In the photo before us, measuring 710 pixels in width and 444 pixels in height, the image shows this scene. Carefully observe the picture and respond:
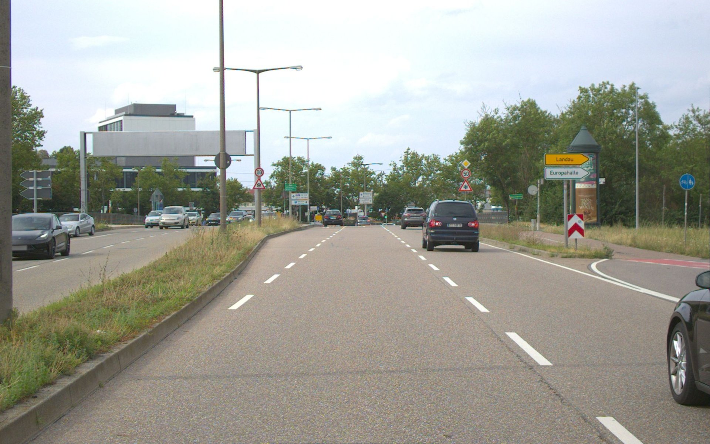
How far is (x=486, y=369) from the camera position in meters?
11.6

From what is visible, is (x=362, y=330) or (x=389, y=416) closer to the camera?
(x=389, y=416)

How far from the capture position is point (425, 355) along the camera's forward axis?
12681 mm

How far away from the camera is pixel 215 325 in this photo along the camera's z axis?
1542 centimetres

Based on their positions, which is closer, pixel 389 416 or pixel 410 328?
pixel 389 416

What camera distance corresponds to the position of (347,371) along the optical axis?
11373mm

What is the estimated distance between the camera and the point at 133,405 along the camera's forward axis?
9442 mm

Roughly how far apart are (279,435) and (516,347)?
548 centimetres

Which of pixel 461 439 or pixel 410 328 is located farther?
pixel 410 328

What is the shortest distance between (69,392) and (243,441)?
5.26ft

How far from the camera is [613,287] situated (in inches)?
941

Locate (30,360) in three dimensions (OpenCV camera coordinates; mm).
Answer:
(-2249, 989, 8844)

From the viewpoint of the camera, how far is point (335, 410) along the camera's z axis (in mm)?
9306

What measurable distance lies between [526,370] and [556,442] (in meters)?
3.53

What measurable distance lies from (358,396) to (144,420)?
6.42 ft

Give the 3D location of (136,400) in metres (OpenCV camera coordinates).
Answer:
(-1.67, 1.40, 9.77)

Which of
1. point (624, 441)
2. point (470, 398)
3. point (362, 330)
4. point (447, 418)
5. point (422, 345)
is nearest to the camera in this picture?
point (624, 441)

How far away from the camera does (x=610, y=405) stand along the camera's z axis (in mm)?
9581

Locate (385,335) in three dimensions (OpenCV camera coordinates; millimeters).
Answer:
(375, 1349, 14556)

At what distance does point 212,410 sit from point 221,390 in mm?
927

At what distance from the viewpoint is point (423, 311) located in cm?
1786

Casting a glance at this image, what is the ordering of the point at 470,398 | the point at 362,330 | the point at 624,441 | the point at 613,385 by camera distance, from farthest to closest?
the point at 362,330 → the point at 613,385 → the point at 470,398 → the point at 624,441

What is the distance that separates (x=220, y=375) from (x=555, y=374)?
2.95m
